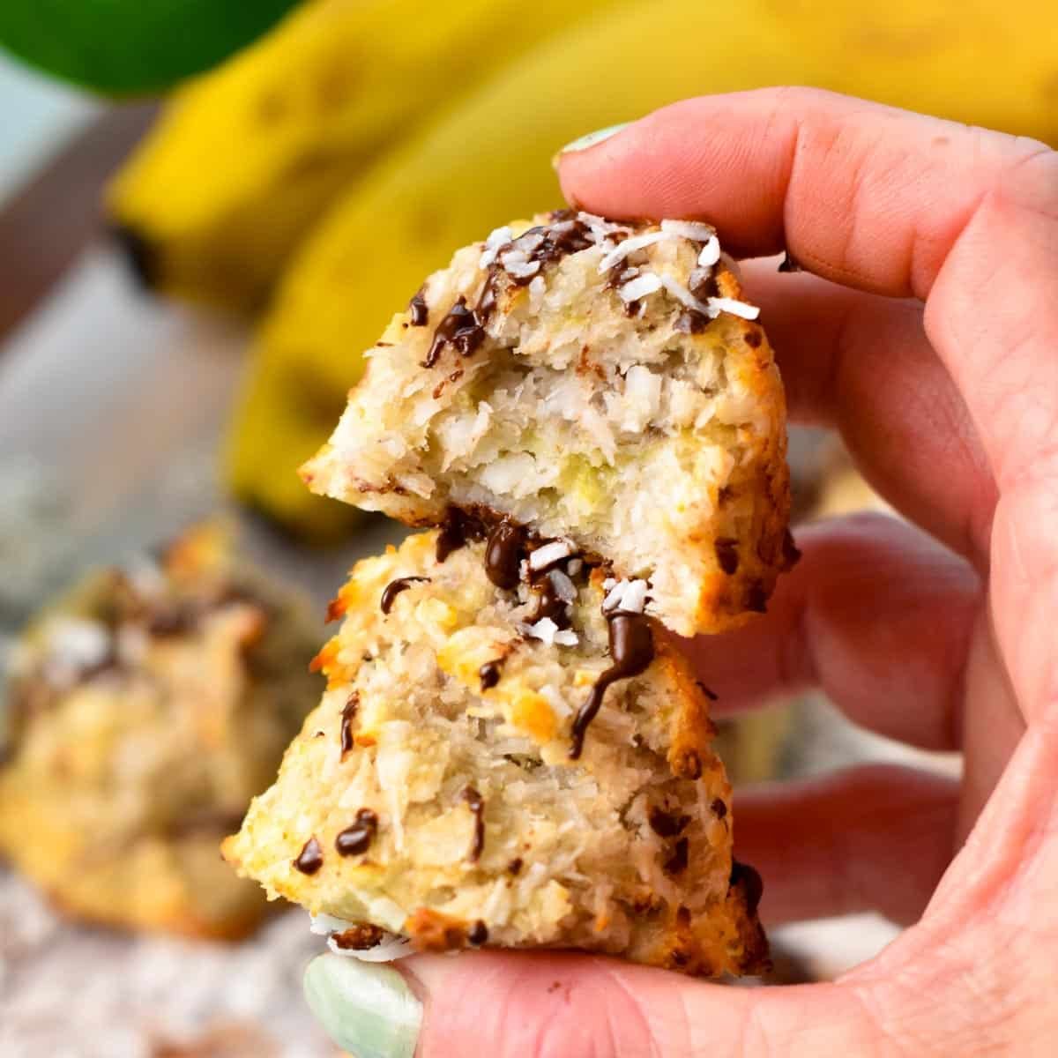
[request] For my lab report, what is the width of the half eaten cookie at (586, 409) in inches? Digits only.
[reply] 1.6
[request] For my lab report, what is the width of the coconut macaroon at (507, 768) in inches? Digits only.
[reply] 1.8
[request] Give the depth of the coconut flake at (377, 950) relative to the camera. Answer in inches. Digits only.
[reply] 6.8
